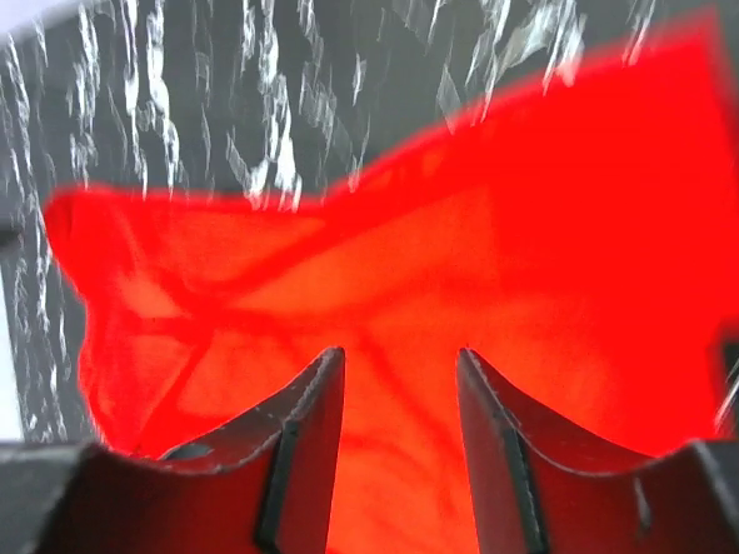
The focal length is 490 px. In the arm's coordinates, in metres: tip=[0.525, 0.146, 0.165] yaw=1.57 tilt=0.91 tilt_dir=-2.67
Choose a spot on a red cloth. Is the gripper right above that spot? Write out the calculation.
Red cloth: pixel (565, 238)
Spot straight below the gripper: (537, 305)
Gap right in the picture ≈ 0.015 m
Gap up in the picture ≈ 0.038 m
Picture right, in the arm's axes = (cos(yaw), sin(yaw)) = (cos(1.57), sin(1.57)) = (0.001, 1.000)
Picture up, in the arm's axes = (-sin(yaw), cos(yaw)) = (-1.000, 0.001)
Move = gap right × picture right + gap up × picture up = 0.015 × (0.001, 1.000) + 0.038 × (-1.000, 0.001) = (-0.038, 0.015) m
Goal = tip + move = (0.525, 0.146) + (-0.038, 0.015) = (0.487, 0.161) m
Length of the move = √((-0.038)² + 0.015²) = 0.041 m
Lined up (within 0.02 m)? 0.041 ≥ 0.02, so no
